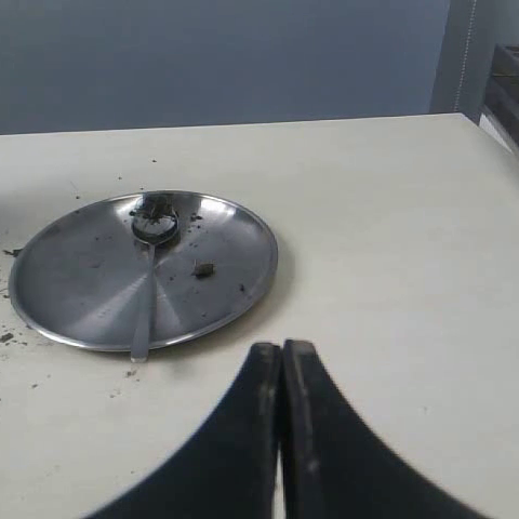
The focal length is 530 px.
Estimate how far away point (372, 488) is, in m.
0.065
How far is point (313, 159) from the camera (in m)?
0.610
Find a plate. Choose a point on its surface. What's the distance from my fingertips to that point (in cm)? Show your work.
Where the fingertips would meet: pixel (282, 379), depth ≈ 12.0 cm
Plate: pixel (81, 291), depth ≈ 40.8 cm
Forward = object depth - fingertip depth = 40.8 - 12.0 = 28.8 cm
Right of the fingertips ≈ -15.4 cm
Down from the fingertips ≈ 0.9 cm
Distance = √(forward² + right² + down²) = √(28.8² + (-15.4)² + 0.9²) = 32.7 cm
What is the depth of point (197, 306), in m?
0.396
